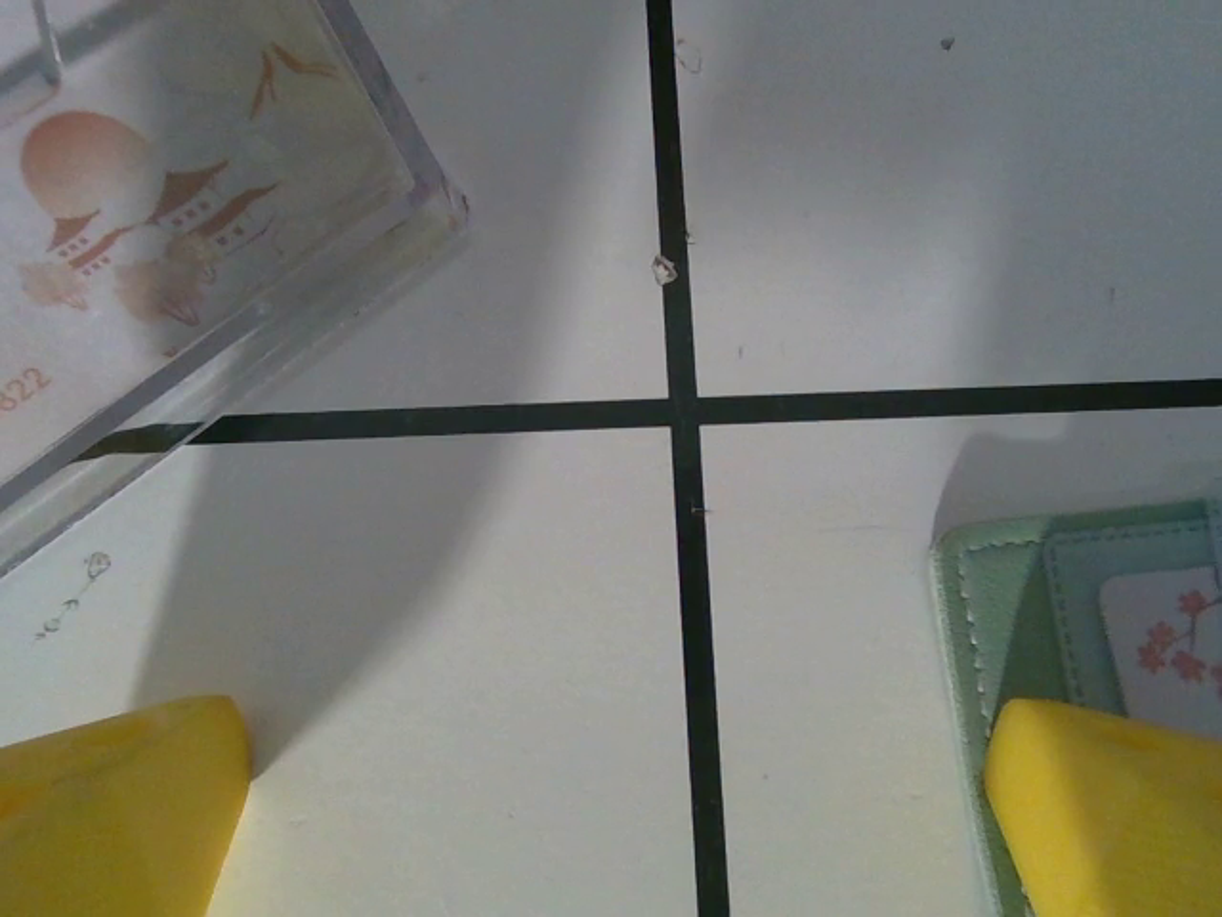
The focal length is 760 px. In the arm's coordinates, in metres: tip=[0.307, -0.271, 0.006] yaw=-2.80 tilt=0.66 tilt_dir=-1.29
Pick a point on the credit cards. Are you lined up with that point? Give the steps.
Credit cards: pixel (1167, 644)
Spot straight below the gripper: (617, 734)
Gap right in the image: about 0.070 m
Gap up in the image: about 0.011 m
Image right, in the arm's axes = (cos(yaw), sin(yaw)) = (cos(-2.80), sin(-2.80)) = (-0.942, -0.335)
Image up, in the arm's axes = (-sin(yaw), cos(yaw)) = (0.335, -0.942)
Move = gap right * image right + gap up * image up = 0.070 * (-0.942, -0.335) + 0.011 * (0.335, -0.942) = (-0.062, -0.034) m
Goal = tip + move = (0.307, -0.271) + (-0.062, -0.034) = (0.245, -0.305) m
Distance to move = sqrt((-0.062)^2 + (-0.034)^2) = 0.071 m
Lined up (within 0.02 m)? 0.071 >= 0.02, so no
